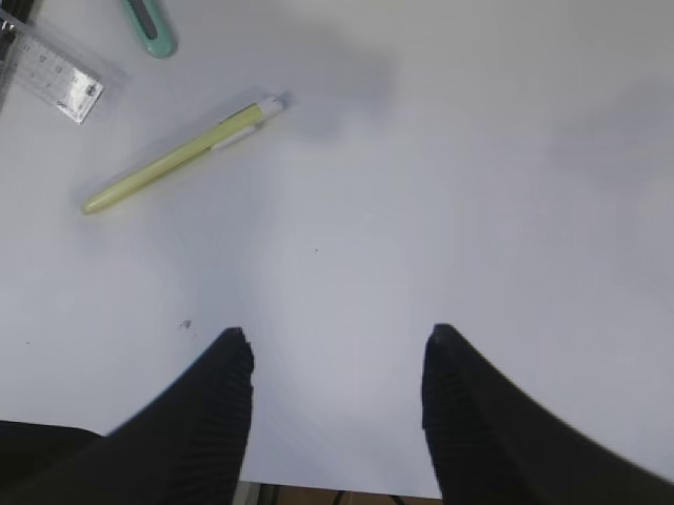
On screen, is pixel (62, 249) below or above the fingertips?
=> Above.
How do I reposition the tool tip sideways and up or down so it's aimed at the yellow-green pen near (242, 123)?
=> Left by 48 millimetres / up by 9 millimetres.
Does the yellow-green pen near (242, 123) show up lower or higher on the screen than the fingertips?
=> Higher.
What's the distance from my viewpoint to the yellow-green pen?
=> 292 millimetres.
